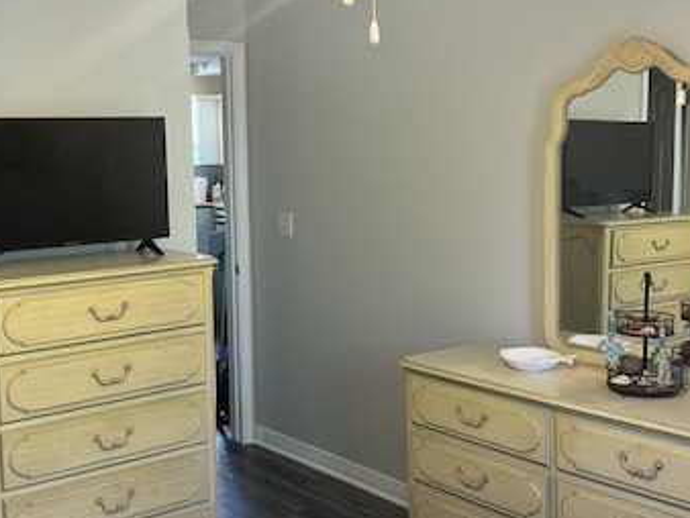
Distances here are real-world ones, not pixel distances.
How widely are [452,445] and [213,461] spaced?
0.80 metres

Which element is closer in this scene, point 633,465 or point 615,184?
point 633,465

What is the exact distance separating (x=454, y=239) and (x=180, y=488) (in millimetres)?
1427

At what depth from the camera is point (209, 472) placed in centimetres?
323

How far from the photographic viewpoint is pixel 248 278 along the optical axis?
4.88 m

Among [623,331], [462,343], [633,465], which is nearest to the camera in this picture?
[633,465]

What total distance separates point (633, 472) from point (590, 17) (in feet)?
4.91

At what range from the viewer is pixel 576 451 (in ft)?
9.23

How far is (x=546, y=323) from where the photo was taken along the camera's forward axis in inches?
135

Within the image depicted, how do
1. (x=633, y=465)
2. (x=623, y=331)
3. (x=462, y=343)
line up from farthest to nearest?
(x=462, y=343) > (x=623, y=331) > (x=633, y=465)

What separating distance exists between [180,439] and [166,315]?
43 centimetres

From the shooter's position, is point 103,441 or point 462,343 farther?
point 462,343

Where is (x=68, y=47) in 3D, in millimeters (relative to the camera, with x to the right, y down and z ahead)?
(-966, -737, 3290)

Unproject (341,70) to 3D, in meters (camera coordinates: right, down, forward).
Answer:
(-0.02, -0.83, 4.20)

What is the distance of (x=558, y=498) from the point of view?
9.43 feet

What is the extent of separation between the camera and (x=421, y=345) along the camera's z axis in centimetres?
398

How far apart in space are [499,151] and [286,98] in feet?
4.26

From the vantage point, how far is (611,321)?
3.20m

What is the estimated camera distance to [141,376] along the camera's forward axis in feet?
9.99

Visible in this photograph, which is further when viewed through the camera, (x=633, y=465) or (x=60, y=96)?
(x=60, y=96)

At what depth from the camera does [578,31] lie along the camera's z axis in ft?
10.8

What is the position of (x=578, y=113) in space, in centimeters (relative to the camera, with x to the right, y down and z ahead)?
(78, -49, 329)

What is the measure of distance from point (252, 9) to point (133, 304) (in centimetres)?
214
